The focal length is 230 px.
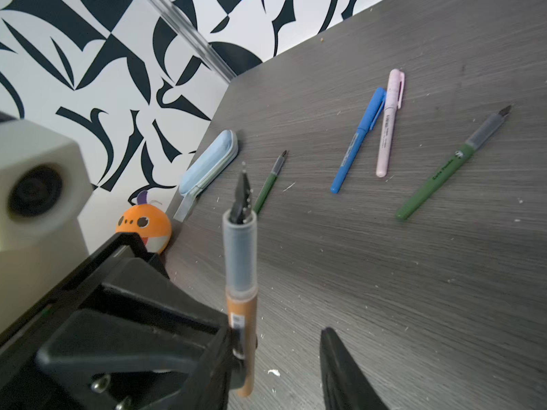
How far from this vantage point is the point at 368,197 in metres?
0.246

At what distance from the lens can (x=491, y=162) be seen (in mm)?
183

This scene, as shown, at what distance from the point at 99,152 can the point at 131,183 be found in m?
0.098

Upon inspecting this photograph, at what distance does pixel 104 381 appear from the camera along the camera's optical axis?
0.092 meters

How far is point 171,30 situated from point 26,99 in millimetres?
382

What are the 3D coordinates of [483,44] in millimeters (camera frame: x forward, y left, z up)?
(230, -215, 154)

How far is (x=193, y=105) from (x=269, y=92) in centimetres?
31.2

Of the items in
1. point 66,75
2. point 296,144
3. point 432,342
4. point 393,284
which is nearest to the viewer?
point 432,342

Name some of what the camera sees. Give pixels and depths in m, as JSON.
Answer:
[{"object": "blue pen", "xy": [356, 142], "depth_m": 0.278}, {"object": "green pen", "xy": [436, 178], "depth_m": 0.203}, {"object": "table", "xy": [461, 284], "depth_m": 0.165}, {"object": "pink pen", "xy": [388, 124], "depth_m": 0.257}]

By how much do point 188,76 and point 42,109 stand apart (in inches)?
13.95

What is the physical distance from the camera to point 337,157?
302mm

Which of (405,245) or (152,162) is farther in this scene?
(152,162)

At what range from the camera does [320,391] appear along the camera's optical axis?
0.199 meters

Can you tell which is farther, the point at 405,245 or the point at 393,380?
the point at 405,245

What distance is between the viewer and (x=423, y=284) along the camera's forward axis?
18.1 centimetres

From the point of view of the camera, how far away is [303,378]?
214 millimetres

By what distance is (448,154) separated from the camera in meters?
0.208

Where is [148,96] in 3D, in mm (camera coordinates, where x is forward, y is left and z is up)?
(647, 344, 278)
